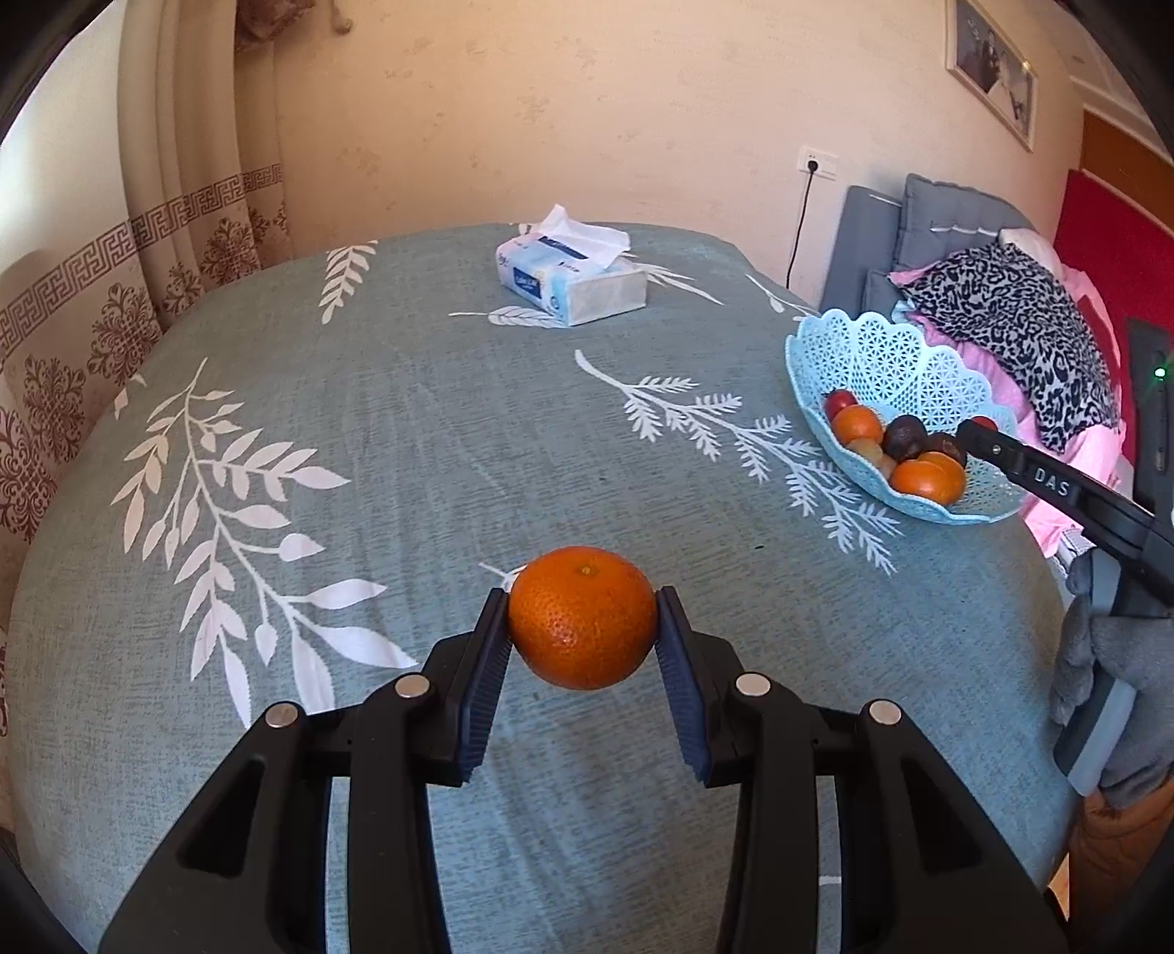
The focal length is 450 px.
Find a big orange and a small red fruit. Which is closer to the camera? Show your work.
Big orange: pixel (580, 614), depth ≈ 10.1 cm
Small red fruit: pixel (841, 398), depth ≈ 28.5 cm
Compare the depths: 10.1 < 28.5
Closer: big orange
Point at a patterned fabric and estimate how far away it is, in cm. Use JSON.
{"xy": [336, 494], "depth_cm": 23.2}
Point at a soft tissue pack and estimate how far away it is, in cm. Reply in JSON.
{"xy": [564, 266], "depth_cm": 35.4}
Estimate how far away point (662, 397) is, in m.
0.310
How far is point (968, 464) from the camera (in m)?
0.261
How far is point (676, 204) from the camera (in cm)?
108.1
